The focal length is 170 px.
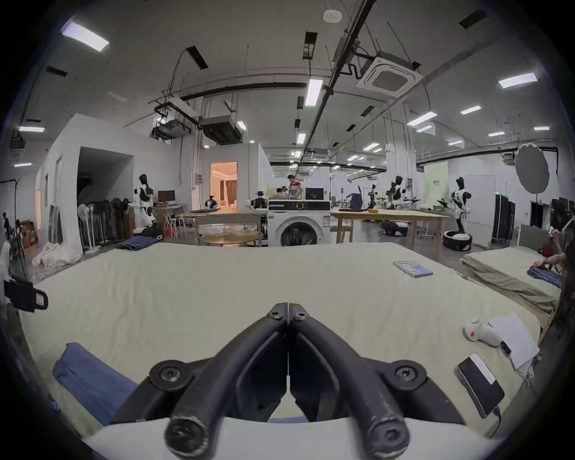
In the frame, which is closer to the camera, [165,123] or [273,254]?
[273,254]

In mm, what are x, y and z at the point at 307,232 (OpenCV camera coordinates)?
(185, 20, 1601)

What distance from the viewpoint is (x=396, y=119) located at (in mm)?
4563

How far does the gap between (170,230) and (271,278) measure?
4623 mm

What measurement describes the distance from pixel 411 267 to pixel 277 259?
64.9 centimetres

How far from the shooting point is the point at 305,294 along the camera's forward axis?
1.668ft

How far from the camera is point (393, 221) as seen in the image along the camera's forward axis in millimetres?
3789

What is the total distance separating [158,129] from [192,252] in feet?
18.88

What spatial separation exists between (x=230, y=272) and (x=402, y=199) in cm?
433.6

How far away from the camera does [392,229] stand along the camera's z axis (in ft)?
11.99

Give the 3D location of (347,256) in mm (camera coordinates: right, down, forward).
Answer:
(314, 134, 847)

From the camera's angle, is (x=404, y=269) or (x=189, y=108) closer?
(x=404, y=269)

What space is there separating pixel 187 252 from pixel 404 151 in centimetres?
694.7

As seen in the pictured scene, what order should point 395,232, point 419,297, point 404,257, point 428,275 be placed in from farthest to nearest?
point 395,232 → point 404,257 → point 428,275 → point 419,297

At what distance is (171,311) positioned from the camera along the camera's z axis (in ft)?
1.23

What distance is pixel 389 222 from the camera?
3.82m

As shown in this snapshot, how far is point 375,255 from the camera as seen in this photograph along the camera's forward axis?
2.742 ft

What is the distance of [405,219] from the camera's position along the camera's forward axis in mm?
1569

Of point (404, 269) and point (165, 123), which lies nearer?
point (404, 269)

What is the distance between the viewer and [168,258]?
2.508 feet

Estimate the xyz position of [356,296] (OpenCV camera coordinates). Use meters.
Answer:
(0.217, 0.206, 0.483)

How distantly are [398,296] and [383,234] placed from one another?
417.4 centimetres

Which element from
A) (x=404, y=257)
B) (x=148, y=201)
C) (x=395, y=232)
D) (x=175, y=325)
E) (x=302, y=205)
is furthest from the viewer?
(x=395, y=232)
